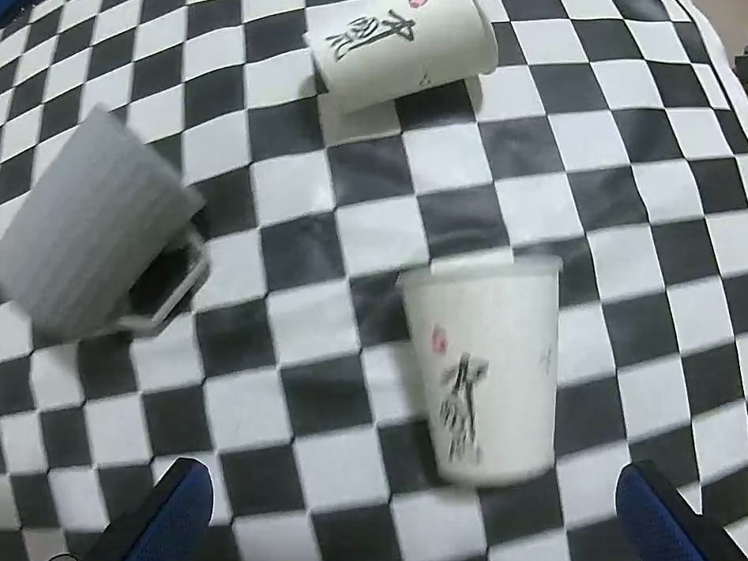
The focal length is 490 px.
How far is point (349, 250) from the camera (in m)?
0.258
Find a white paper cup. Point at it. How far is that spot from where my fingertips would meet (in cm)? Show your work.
Where the fingertips would meet: pixel (418, 458), depth ≈ 12.9 cm
White paper cup: pixel (480, 324), depth ≈ 18.9 cm
Ahead = object depth − fingertip depth = 18.9 − 12.9 = 6.0 cm
Right of the fingertips ≈ 2.5 cm
Down from the fingertips ≈ -3.6 cm
Distance = √(ahead² + right² + down²) = √(6.0² + 2.5² + (-3.6)²) = 7.4 cm
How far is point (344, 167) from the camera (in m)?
0.264
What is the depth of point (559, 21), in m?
0.280
